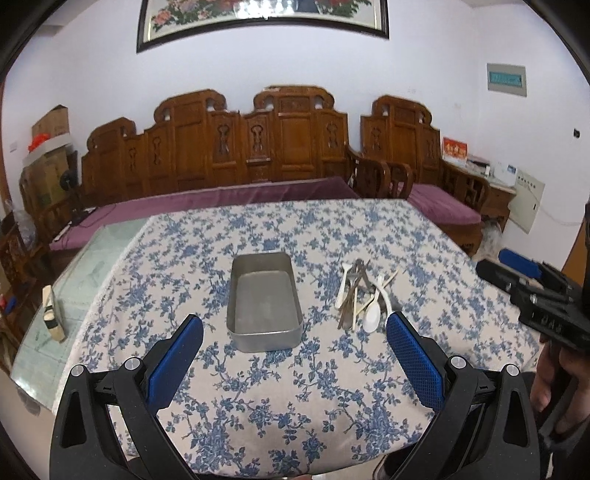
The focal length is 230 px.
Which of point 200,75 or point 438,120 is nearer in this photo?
point 200,75

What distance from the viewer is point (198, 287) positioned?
46.9cm

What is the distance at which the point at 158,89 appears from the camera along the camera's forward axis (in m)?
1.051

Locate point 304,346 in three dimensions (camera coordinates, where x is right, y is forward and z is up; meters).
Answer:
(0.016, 0.358, -0.160)

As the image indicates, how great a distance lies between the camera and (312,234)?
2.137ft

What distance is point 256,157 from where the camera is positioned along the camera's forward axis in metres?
1.340

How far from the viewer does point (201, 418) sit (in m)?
0.241

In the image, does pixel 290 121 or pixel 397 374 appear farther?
pixel 290 121

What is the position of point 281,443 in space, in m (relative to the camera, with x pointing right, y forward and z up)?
(-0.018, 0.221, -0.255)

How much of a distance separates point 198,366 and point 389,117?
171.5 centimetres

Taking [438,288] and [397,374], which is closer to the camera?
[397,374]

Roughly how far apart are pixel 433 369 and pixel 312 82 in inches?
63.31

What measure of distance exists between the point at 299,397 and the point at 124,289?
1.570 feet

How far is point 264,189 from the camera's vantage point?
128.2cm

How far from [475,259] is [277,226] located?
151.7 centimetres

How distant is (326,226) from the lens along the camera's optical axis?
68.8cm

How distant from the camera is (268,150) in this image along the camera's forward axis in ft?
4.379
